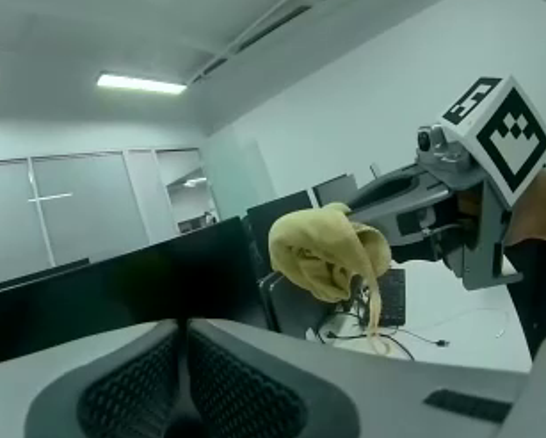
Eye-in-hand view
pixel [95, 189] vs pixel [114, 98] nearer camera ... pixel [95, 189]
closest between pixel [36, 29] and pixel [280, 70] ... pixel [36, 29]
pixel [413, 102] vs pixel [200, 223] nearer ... pixel [413, 102]
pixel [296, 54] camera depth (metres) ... 3.42
